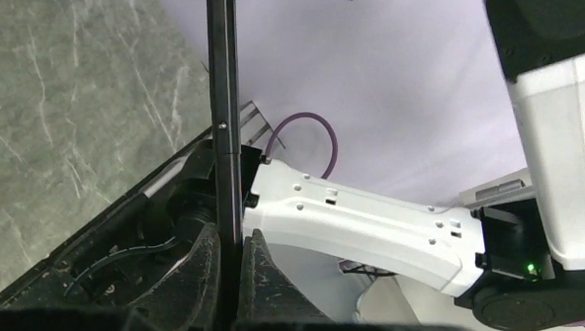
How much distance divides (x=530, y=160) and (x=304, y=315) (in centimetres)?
23.4

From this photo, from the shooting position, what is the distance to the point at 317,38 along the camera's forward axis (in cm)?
58.2

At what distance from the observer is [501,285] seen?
0.332 meters

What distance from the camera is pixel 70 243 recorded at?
0.372m

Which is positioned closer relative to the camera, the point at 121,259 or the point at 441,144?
the point at 121,259

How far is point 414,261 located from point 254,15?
0.411 metres

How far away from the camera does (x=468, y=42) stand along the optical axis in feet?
1.709

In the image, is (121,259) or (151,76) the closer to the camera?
(121,259)

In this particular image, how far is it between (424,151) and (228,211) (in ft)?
1.728

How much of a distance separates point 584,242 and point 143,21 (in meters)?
0.525

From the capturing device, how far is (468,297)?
0.347 m

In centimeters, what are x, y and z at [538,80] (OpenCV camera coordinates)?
(12.0, -4.2, 22.1)

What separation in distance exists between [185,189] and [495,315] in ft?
0.878

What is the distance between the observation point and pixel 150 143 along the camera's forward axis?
487 millimetres

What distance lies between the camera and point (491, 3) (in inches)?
7.79

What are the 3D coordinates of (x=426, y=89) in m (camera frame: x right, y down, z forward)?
(0.170, -0.097, 0.566)

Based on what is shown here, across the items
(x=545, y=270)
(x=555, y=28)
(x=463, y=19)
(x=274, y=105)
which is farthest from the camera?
(x=274, y=105)

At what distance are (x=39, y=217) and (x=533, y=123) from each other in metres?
0.377

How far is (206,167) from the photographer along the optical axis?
0.353m

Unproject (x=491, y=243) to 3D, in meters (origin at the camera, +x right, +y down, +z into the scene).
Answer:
(0.155, 0.062, 0.344)

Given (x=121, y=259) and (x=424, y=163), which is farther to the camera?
(x=424, y=163)

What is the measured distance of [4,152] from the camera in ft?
1.160

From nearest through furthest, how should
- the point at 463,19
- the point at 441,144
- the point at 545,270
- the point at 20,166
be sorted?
the point at 545,270, the point at 20,166, the point at 463,19, the point at 441,144
